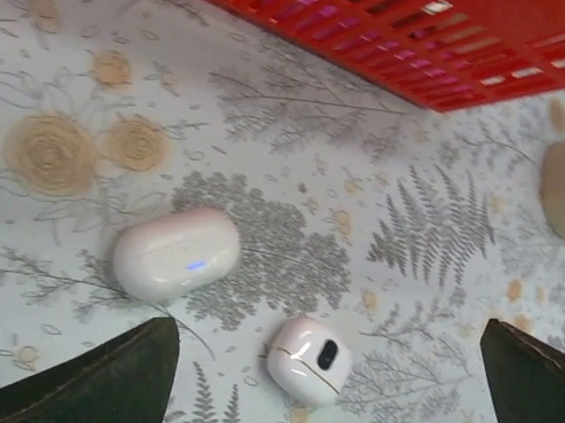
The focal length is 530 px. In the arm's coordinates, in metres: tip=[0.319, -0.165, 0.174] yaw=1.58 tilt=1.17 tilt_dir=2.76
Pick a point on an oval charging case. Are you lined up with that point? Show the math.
Oval charging case: at (174, 255)
Going straight down, the gripper lands at: (130, 335)
Gap right in the image ≈ 0.009 m
Gap up in the image ≈ 0.039 m
Image right, in the arm's axes = (cos(yaw), sin(yaw)) = (cos(1.58), sin(1.58)) = (-0.009, 1.000)
Image up, in the arm's axes = (-sin(yaw), cos(yaw)) = (-1.000, -0.009)
Move = gap right · image right + gap up · image up = 0.009 · (-0.009, 1.000) + 0.039 · (-1.000, -0.009) = (-0.039, 0.009) m
Target = tip + move = (0.319, -0.165) + (-0.039, 0.009) = (0.280, -0.156) m
Length of the move = √((-0.039)² + 0.009²) = 0.040 m
Lined up (within 0.02 m)? 0.040 ≥ 0.02, so no
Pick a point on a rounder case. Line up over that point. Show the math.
Rounder case: at (307, 359)
Going straight down, the gripper lands at: (130, 335)
Gap right in the image ≈ 0.093 m
Gap up in the image ≈ -0.012 m
Image right, in the arm's axes = (cos(yaw), sin(yaw)) = (cos(1.58), sin(1.58)) = (-0.009, 1.000)
Image up, in the arm's axes = (-sin(yaw), cos(yaw)) = (-1.000, -0.009)
Move = gap right · image right + gap up · image up = 0.093 · (-0.009, 1.000) + (-0.012) · (-1.000, -0.009) = (0.011, 0.093) m
Target = tip + move = (0.319, -0.165) + (0.011, 0.093) = (0.330, -0.072) m
Length of the move = √(0.011² + 0.093²) = 0.094 m
Lined up before the move (within 0.02 m)? 0.094 ≥ 0.02, so no
